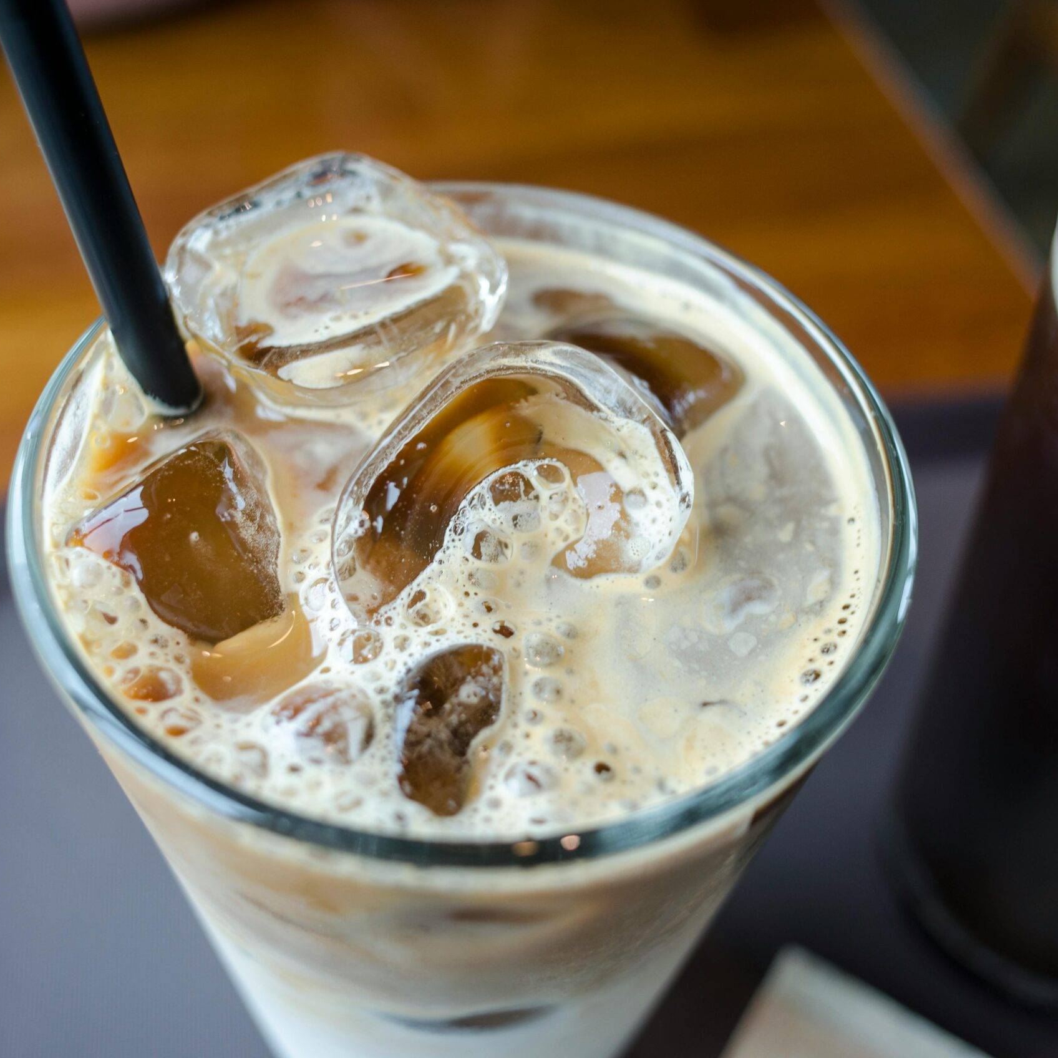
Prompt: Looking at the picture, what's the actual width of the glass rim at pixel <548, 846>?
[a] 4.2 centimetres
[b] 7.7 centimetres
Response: b

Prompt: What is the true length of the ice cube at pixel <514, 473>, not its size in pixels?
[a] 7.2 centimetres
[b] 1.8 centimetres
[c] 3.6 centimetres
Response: c

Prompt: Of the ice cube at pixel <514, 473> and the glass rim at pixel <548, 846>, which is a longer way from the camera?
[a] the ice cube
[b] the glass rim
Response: a

